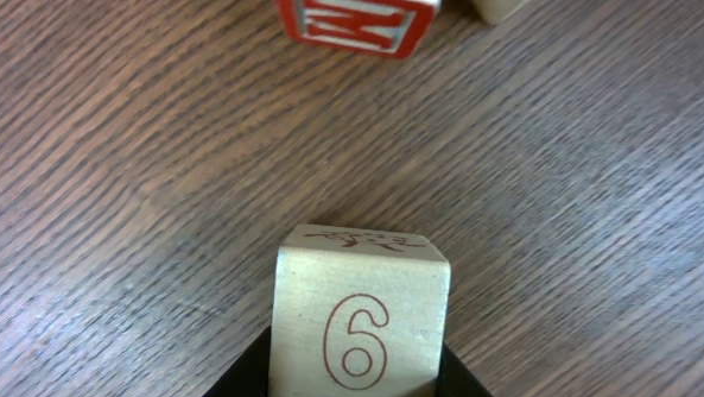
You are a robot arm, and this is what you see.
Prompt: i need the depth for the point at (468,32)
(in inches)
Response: 3.8 inches

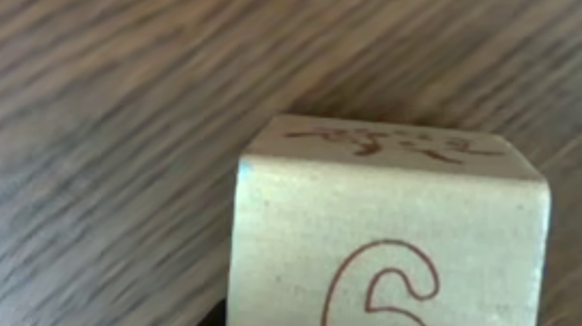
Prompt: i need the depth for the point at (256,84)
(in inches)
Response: 3.8 inches

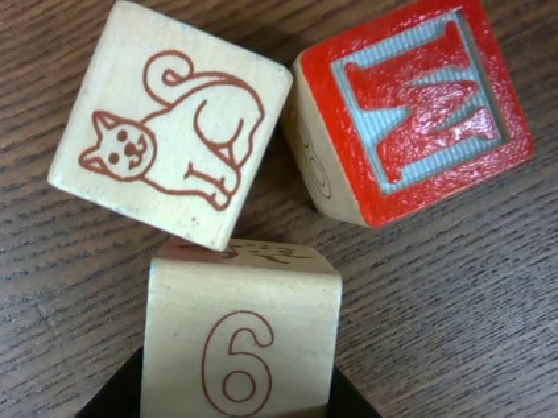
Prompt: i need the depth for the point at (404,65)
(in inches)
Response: 2.7 inches

